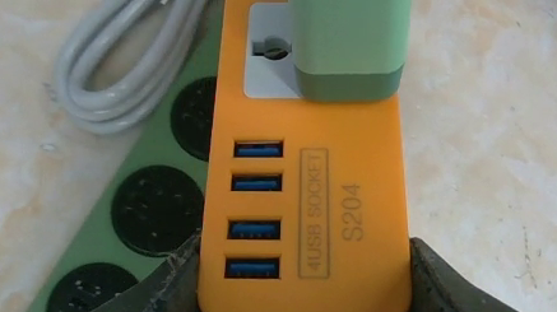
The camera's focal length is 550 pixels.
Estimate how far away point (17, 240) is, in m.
0.23
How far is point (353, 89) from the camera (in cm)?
13.2
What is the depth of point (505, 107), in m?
0.30
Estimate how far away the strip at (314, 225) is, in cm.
13.2
